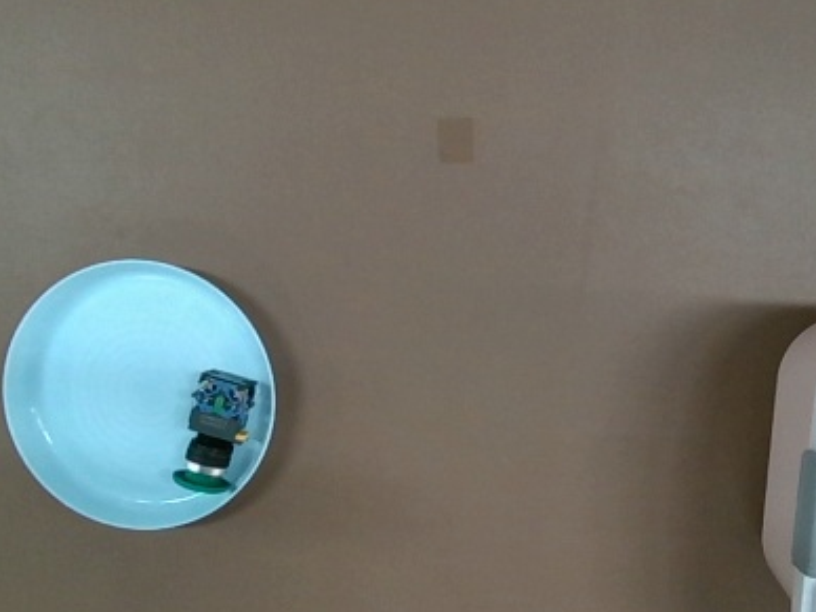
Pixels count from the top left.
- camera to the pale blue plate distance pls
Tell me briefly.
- About 55.7 cm from the camera.
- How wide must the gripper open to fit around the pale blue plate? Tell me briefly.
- About 18.4 cm.
